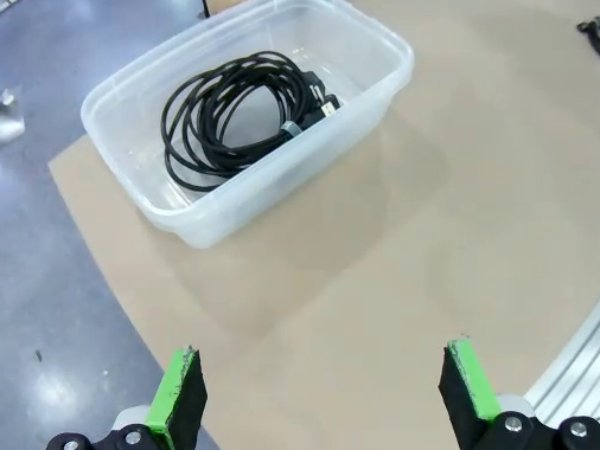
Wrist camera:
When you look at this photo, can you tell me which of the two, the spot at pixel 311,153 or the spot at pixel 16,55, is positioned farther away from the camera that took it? The farther one is the spot at pixel 16,55.
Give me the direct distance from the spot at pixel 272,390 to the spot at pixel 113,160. Somewhere around 0.265 meters.
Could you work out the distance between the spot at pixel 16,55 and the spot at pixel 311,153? Just about 2.423 meters.
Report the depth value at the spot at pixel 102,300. Its depth is about 1.336 meters.
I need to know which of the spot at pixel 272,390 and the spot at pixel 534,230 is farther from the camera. The spot at pixel 534,230, by depth.
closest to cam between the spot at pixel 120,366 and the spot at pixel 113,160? That's the spot at pixel 113,160.
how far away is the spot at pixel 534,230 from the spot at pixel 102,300 1.311 meters
